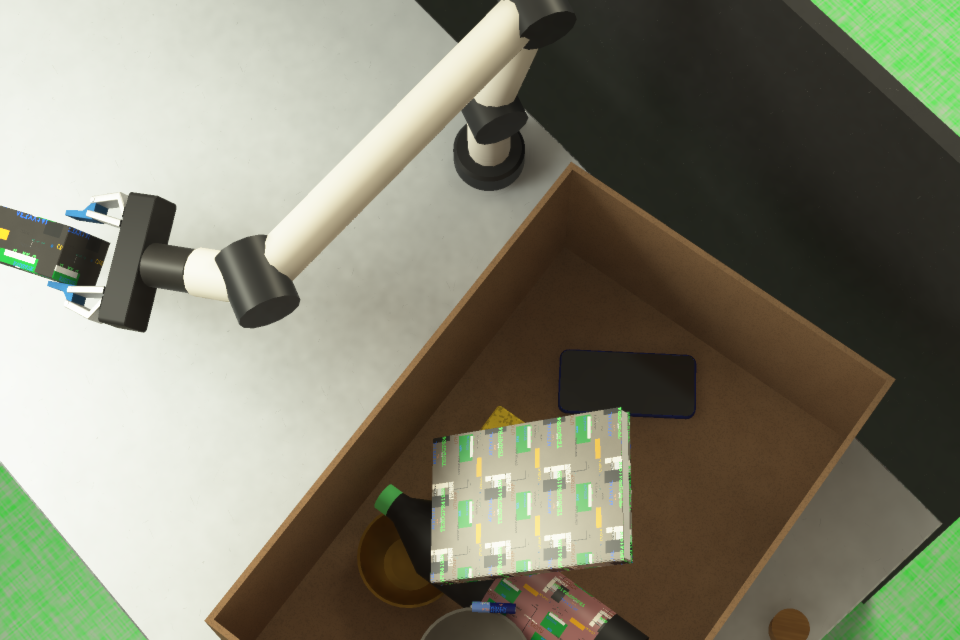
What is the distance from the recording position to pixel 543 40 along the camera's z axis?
1777 millimetres

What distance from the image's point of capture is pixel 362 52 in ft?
6.986

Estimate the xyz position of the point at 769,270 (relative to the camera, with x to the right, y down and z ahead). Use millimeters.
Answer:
(358, -61, 2174)

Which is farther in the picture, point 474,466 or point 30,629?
point 30,629

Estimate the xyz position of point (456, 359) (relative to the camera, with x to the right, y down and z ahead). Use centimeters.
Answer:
(-2.6, 4.3, 190.7)

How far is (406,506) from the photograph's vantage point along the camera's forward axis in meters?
1.828

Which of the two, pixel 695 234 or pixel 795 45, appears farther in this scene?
pixel 695 234

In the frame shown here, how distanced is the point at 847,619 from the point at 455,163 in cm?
116.4

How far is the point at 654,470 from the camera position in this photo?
195.0 centimetres

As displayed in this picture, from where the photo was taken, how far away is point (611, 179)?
7.888ft

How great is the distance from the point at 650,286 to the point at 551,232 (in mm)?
131

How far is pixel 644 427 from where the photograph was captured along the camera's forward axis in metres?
1.966

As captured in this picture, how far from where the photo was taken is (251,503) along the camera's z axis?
1.944 m

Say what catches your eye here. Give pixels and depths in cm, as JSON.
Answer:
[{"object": "box", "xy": [50, 248], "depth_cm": 179.0}, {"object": "battery", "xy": [494, 607], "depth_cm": 175.3}]

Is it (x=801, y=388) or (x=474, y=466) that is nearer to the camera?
(x=474, y=466)

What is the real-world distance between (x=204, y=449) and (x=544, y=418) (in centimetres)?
38.2

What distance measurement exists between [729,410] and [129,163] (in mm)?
761

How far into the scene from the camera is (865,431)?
2.283m
